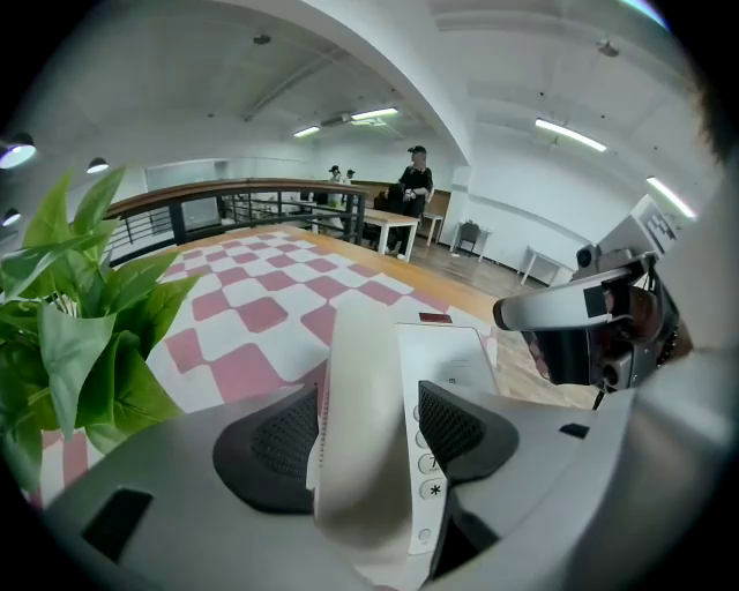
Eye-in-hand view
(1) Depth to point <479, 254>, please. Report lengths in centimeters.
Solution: 377.6 centimeters.
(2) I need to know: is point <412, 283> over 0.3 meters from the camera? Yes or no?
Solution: Yes.
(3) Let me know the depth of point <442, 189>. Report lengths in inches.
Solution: 150.3 inches.
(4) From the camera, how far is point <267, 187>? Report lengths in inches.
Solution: 29.6 inches.
